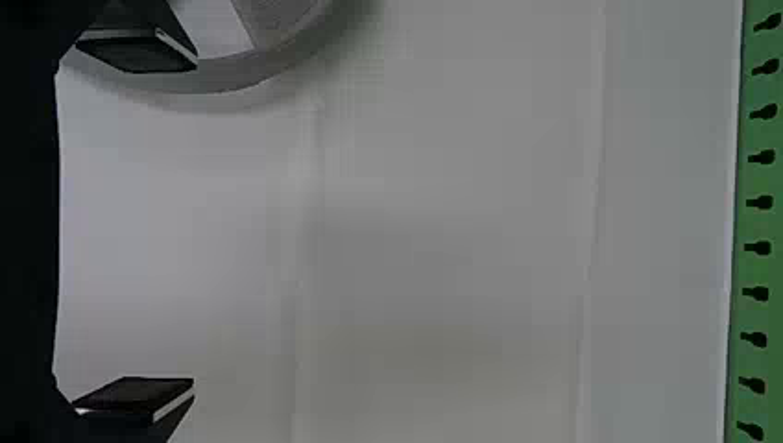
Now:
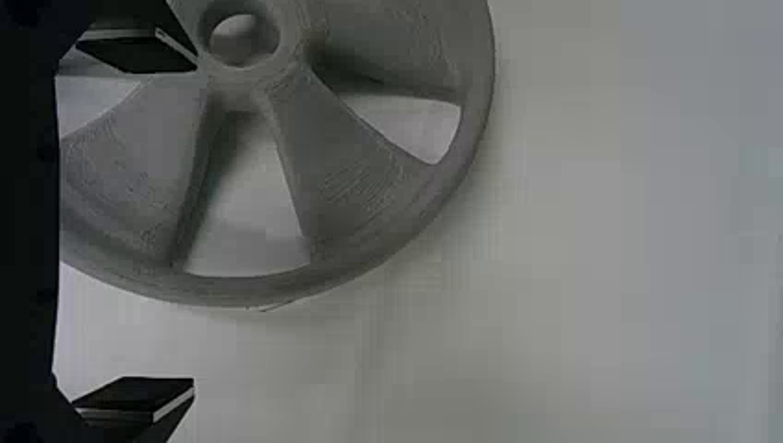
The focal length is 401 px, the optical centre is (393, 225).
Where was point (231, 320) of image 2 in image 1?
[209, 114]
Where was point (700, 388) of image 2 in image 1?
[560, 125]
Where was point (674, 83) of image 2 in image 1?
out of view
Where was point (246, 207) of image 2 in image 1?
[198, 22]
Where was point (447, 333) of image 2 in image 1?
[377, 105]
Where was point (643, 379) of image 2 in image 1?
[521, 123]
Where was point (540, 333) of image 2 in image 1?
[444, 98]
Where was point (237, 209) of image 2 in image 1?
[191, 25]
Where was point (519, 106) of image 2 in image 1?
out of view
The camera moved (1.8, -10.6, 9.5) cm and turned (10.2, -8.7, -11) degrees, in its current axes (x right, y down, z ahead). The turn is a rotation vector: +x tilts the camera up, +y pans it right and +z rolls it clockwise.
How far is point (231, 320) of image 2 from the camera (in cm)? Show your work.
In image 1: (209, 114)
Lens distortion: small
With the camera's turn undone = (209, 114) rotated by (-10.2, 8.7, 11) degrees = (299, 167)
Shift in y = 167 − 320 = -153 px
Pixels from centre = 167 − 225 = -58 px
Depth = (focal length × move down − pixels from centre × move ahead) / shift = (401 × (-10.6) − (-58) × 9.5) / (-153) = (-4250.6 − (-551)) / (-153) = -3699.6 / (-153) = 24.2 cm
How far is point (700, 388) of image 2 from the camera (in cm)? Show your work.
In image 1: (560, 125)
Lens distortion: small
With the camera's turn undone = (560, 125) rotated by (-10.2, 8.7, 11) degrees = (643, 234)
Shift in y = 234 − 388 = -154 px
Pixels from centre = 234 − 225 = 9 px
Depth = (focal length × move down − pixels from centre × move ahead) / shift = (401 × (-10.6) − 9 × 9.5) / (-154) = (-4250.6 − 85.5) / (-154) = -4336.1 / (-154) = 28.2 cm
